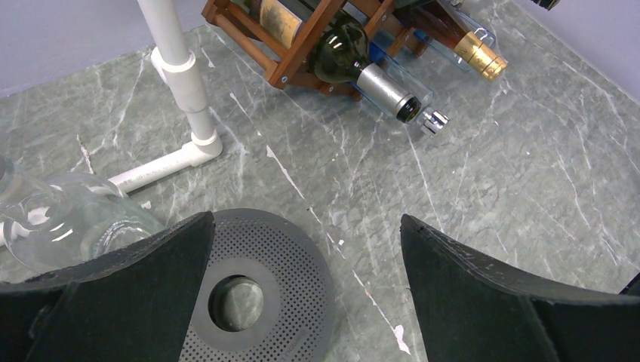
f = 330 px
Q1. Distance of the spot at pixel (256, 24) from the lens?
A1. about 0.364 m

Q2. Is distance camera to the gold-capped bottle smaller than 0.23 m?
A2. no

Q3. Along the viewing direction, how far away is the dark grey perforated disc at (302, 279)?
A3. about 0.338 m

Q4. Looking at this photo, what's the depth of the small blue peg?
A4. small blue peg not visible

